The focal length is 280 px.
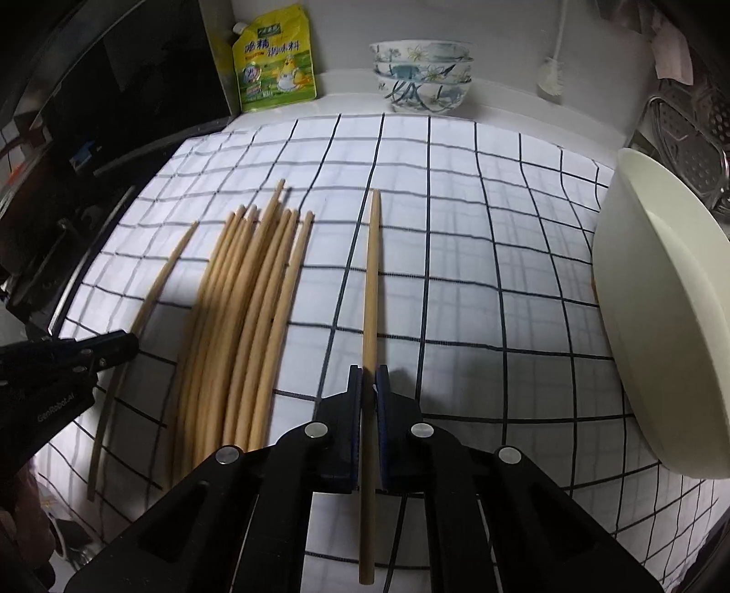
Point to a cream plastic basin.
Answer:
(661,328)

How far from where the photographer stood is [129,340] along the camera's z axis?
13.8 cm

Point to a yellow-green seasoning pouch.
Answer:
[276,64]

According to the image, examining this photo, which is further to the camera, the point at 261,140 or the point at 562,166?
the point at 261,140

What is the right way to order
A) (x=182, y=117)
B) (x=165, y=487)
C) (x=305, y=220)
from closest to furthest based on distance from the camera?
(x=165, y=487), (x=305, y=220), (x=182, y=117)

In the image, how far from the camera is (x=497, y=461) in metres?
0.06

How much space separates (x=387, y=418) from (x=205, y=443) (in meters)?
0.10

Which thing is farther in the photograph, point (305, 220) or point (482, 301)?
point (305, 220)

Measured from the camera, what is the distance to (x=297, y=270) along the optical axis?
16.9cm

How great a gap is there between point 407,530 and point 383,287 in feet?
0.43

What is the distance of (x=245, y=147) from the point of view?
25.1 cm

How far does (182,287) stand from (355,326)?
0.431 ft

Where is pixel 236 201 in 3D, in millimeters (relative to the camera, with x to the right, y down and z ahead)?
(-112, -95, 211)

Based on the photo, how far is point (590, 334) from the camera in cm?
14.1

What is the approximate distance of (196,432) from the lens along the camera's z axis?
0.398 ft

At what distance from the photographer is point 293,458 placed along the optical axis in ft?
0.20

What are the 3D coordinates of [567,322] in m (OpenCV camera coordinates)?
(0.128, 0.007, 0.146)

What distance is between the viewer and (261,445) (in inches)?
4.70

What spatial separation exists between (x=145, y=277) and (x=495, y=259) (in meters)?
0.27
